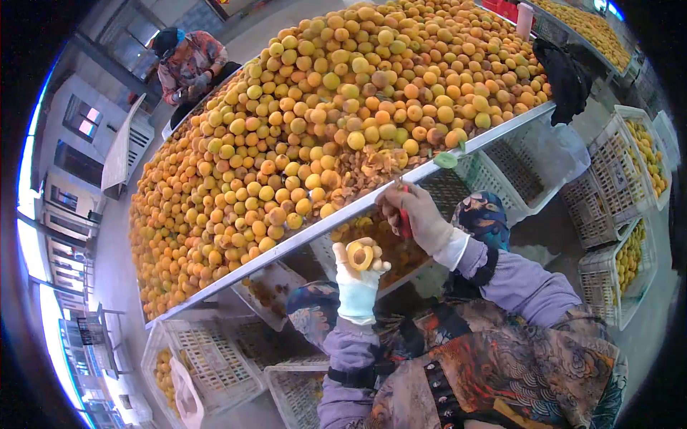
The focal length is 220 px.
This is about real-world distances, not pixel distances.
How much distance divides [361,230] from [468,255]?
510mm

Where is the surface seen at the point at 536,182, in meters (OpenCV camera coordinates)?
(0.828, -0.168, 0.722)

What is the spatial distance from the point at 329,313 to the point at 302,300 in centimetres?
6.1

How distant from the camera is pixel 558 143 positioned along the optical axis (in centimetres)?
49.2

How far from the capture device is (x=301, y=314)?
0.398m

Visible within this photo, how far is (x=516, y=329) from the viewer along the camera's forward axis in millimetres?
227

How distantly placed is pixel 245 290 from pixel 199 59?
1371 millimetres

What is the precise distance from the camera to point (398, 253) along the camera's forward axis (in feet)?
2.186

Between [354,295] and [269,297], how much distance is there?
2.417ft

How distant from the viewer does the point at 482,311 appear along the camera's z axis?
346 mm

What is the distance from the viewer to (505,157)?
0.793 metres

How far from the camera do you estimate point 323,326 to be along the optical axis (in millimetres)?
401

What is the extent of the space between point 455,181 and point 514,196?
331 millimetres

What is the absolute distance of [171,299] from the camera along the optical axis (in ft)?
1.666

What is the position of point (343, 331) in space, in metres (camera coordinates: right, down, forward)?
(-0.016, 0.183, 0.327)

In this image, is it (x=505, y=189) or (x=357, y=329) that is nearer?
(x=357, y=329)

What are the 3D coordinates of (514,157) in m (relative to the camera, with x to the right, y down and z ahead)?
(0.751, -0.291, 0.786)

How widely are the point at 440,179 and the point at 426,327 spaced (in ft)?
2.212

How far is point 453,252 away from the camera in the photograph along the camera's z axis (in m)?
0.293
